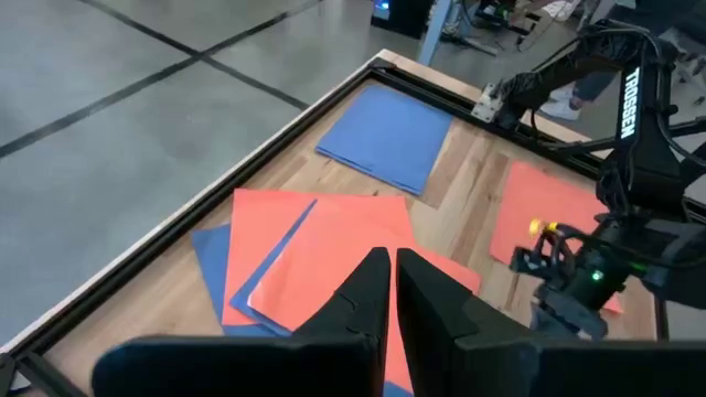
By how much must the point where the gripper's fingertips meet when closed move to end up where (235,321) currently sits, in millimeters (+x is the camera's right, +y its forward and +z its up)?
(-171, 367, -141)

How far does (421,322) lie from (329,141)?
0.693m

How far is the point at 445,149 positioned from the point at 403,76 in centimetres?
28.3

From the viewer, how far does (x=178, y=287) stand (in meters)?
0.494

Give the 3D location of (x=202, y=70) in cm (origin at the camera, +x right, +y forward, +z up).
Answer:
(-100.4, 232.6, 86.6)

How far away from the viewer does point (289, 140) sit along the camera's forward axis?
0.725 metres

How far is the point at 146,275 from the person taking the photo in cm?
49.6

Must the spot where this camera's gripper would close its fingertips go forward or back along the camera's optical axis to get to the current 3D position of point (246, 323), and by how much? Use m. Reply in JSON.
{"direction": "forward", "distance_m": 0.367}

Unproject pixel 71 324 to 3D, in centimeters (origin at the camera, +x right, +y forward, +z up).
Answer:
(-35.0, 43.4, -15.1)

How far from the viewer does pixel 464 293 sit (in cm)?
7.5

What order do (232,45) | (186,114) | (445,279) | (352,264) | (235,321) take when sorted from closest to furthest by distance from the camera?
1. (445,279)
2. (235,321)
3. (352,264)
4. (186,114)
5. (232,45)

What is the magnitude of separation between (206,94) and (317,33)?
3.931 feet

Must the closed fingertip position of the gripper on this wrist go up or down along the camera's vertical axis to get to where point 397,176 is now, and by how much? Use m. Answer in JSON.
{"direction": "up", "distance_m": 0.069}

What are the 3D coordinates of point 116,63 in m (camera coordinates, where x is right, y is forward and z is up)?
(-1.501, 2.216, 0.870)

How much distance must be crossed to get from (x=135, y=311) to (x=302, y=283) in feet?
0.726

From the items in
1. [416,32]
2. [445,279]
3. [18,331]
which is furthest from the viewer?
[416,32]

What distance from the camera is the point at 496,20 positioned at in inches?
133.56

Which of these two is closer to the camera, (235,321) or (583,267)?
(583,267)

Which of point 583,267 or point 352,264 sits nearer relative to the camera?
point 583,267

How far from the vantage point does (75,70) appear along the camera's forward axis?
2.108 m

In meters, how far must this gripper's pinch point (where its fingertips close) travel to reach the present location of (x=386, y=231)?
0.514

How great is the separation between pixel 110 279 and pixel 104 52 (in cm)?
245.6

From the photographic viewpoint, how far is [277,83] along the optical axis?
2.376 m

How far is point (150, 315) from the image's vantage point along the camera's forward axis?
1.518 ft

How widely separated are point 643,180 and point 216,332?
540 millimetres

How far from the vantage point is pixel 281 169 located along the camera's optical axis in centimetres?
67.3

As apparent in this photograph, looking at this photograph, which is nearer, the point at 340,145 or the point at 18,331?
the point at 340,145
